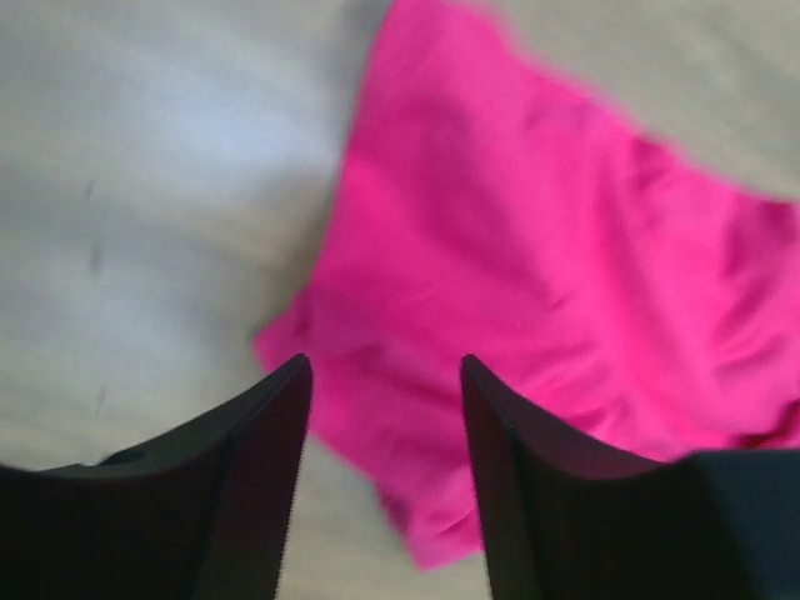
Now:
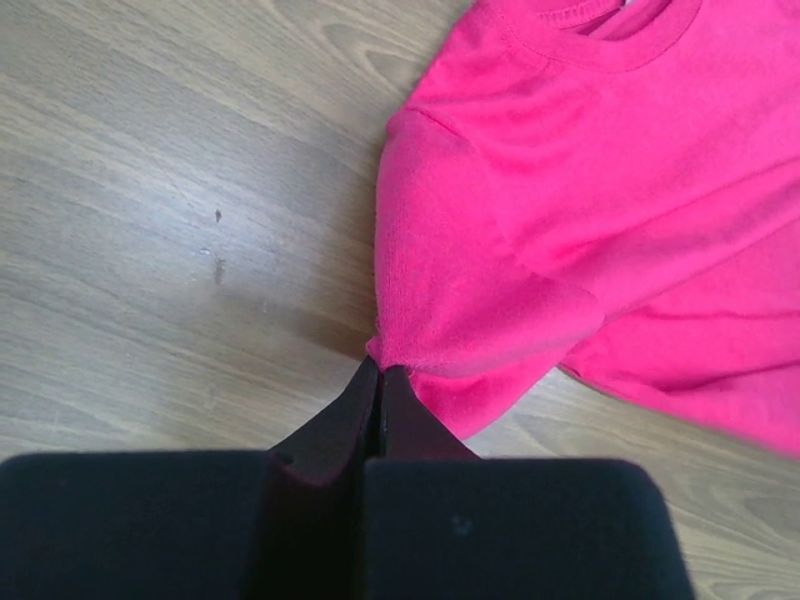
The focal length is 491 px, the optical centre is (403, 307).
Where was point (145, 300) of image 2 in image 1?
[9, 288]
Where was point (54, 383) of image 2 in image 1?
out of view
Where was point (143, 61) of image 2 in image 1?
out of view
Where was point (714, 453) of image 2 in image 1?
hidden
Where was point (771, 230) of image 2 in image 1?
out of view
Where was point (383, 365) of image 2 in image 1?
on the gripper
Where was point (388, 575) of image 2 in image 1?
on the gripper
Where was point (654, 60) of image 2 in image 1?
out of view
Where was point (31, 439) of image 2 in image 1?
out of view
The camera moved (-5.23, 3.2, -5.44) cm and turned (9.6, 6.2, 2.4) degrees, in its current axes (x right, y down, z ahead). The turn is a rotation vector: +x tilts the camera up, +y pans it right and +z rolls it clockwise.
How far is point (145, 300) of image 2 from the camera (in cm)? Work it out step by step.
Same point in image 1: (9, 288)
Lens distortion: small
With the camera's turn undone = (9, 288) rotated by (-9.6, -6.2, -2.4) degrees = (-91, 393)
Shift in x = -91 - 145 = -236 px
Pixels from centre = -91 - 403 = -494 px
Depth = (focal length * move right - pixels from centre * move ahead) / shift = (491 * (-5.23) - (-494) * (-5.44)) / (-236) = (-2567.93 - 2687.36) / (-236) = -5255.29 / (-236) = 22.3 cm
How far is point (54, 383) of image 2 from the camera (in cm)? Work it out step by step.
Same point in image 1: out of view, so can't triangulate
Depth: about 20.9 cm
